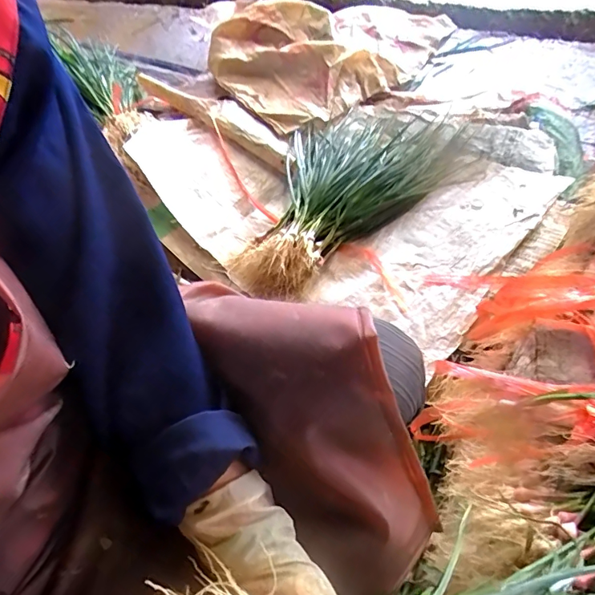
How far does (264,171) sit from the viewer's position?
1046 mm

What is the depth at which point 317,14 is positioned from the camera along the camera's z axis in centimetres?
116.8

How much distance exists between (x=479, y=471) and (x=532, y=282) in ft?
1.007

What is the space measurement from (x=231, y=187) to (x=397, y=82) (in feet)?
1.965

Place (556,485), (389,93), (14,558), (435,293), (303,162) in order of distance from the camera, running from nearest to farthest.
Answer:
(14,558) → (556,485) → (435,293) → (303,162) → (389,93)

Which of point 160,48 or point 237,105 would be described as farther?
point 160,48

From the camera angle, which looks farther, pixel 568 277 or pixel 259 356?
pixel 568 277

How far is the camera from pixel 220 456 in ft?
1.000

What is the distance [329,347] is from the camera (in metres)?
0.315

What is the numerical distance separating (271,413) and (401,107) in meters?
1.050

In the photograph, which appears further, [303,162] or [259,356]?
[303,162]

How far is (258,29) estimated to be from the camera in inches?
45.46

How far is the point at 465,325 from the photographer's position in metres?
0.792

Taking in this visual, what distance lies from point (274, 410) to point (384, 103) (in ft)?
3.456

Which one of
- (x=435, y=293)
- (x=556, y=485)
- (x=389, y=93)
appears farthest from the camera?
(x=389, y=93)

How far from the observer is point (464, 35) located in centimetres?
145.3

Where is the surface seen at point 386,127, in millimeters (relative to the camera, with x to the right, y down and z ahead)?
(213, -408, 1111)

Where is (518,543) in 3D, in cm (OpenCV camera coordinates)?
(23.7, 26.4, 47.9)

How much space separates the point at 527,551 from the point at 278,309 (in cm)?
38.2

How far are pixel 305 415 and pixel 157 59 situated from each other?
1.457 metres

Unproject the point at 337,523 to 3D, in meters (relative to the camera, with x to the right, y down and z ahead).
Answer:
(0.033, 0.183, 0.360)

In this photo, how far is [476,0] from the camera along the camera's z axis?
2.030 meters

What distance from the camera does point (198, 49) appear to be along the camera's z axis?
58.05 inches
